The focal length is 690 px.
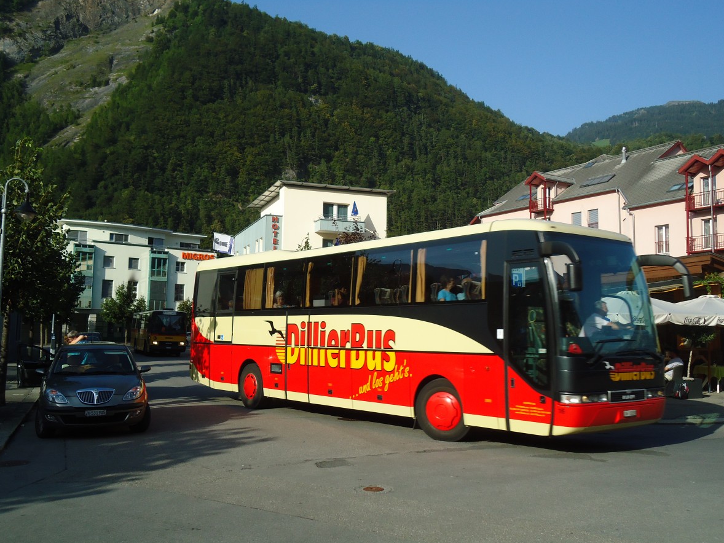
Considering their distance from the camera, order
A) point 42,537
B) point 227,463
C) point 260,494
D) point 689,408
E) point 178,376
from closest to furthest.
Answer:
point 42,537
point 260,494
point 227,463
point 689,408
point 178,376

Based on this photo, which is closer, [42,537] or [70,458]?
[42,537]

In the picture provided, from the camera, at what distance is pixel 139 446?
36.0 feet

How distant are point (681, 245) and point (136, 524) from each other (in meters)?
44.1

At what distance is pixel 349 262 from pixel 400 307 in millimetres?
1787

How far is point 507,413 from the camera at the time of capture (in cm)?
1033

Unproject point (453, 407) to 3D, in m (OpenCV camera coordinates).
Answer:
(1.51, 2.24, 11.38)

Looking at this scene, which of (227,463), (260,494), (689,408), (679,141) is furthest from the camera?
(679,141)

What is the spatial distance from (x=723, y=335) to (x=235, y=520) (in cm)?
2304

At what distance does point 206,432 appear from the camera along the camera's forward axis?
12.7m

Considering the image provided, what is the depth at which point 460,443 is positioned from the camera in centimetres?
1131

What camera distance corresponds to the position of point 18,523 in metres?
6.46

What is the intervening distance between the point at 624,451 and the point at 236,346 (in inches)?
375

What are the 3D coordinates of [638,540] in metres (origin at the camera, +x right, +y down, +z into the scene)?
(2.29, 2.23, 5.73)

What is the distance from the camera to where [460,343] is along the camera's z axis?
36.9 ft

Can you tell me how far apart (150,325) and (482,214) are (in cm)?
2925

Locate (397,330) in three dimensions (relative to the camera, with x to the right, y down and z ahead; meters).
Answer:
(0.64, 1.08, 12.56)

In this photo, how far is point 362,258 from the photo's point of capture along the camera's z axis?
44.5 ft

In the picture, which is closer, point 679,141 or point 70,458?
point 70,458

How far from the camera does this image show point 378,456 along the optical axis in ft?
32.9

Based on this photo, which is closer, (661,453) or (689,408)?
(661,453)

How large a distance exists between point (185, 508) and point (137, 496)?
0.87m

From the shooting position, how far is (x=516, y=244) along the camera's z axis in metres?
10.6
